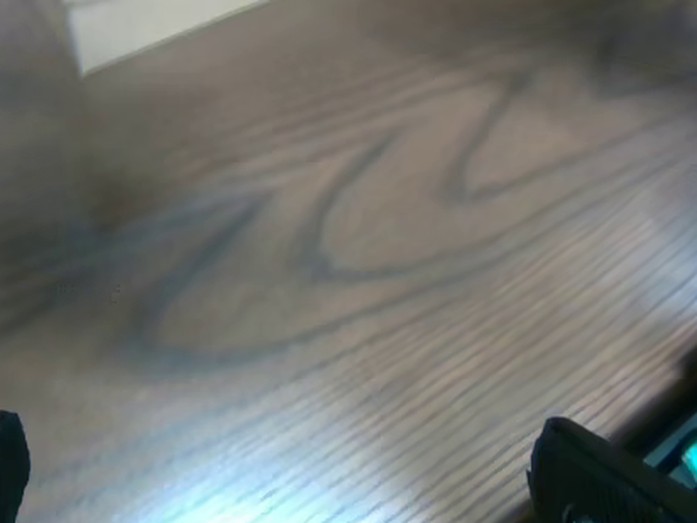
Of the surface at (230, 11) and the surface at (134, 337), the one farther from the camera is the surface at (230, 11).
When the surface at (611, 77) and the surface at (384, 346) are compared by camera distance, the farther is the surface at (611, 77).
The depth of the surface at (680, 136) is 382 millimeters.
